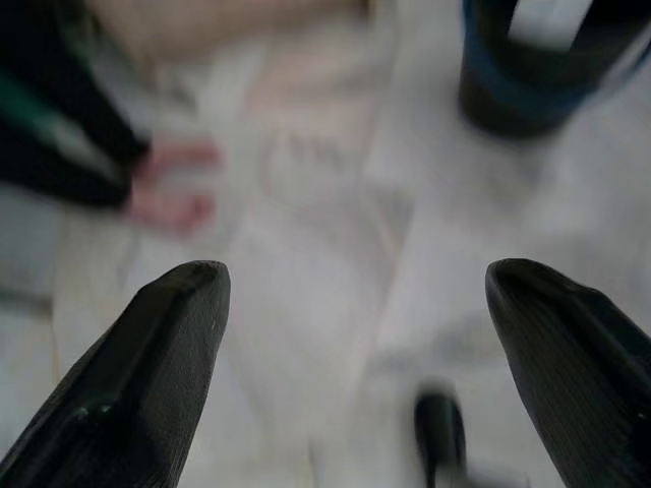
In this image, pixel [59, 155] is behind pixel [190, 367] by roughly 68 centimetres.
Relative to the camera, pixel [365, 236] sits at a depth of 79 centimetres.
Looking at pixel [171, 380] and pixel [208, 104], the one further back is pixel [208, 104].
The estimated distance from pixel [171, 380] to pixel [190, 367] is 1 centimetre.
